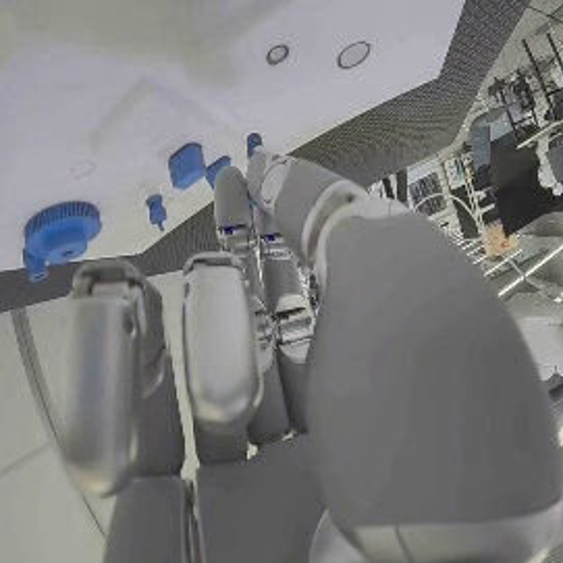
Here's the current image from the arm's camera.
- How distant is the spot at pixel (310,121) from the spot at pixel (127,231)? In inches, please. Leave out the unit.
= 7.9
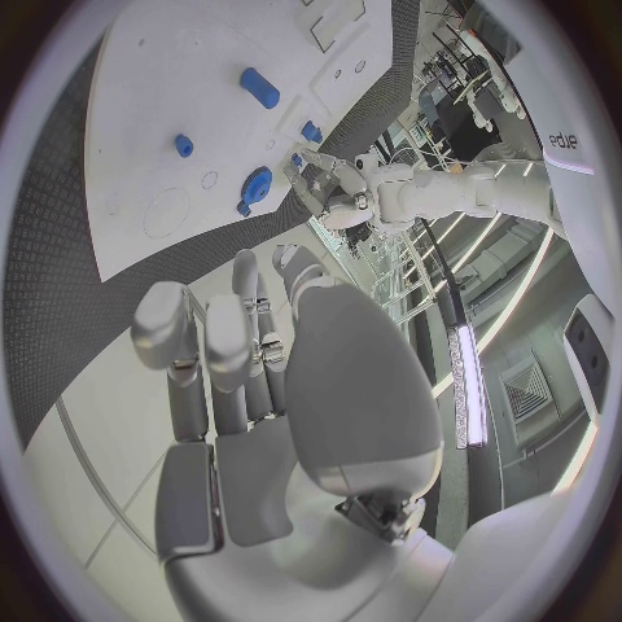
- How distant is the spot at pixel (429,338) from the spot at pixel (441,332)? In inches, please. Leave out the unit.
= 7.2
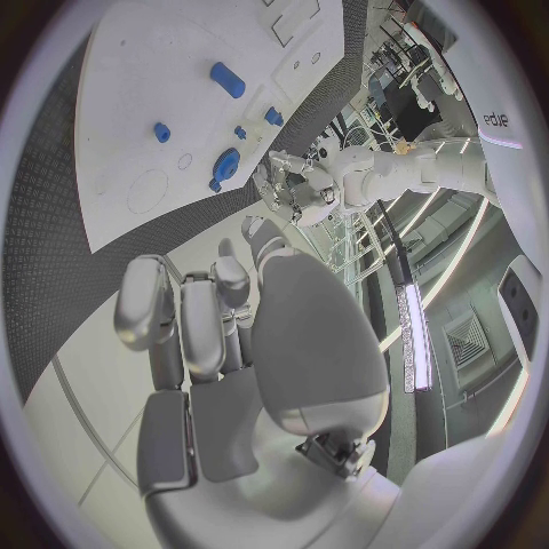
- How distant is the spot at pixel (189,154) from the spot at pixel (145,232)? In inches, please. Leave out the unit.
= 5.4
